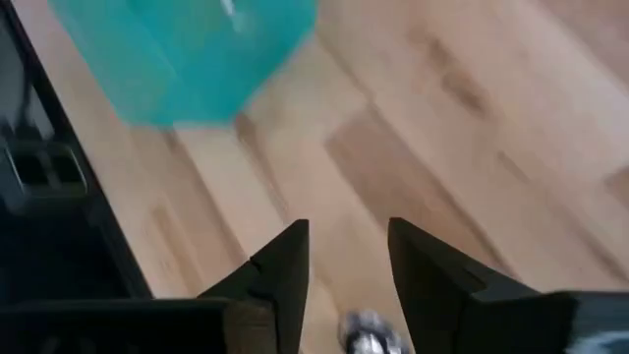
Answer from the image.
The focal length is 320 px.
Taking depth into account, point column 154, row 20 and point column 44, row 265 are 250 mm apart.
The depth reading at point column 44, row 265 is 300 mm.
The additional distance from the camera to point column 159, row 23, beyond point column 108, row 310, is 217 mm.
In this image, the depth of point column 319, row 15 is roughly 201 mm.
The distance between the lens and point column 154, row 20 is 253 mm.
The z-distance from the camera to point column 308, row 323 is 204 mm.
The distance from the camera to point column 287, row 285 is 66 mm.
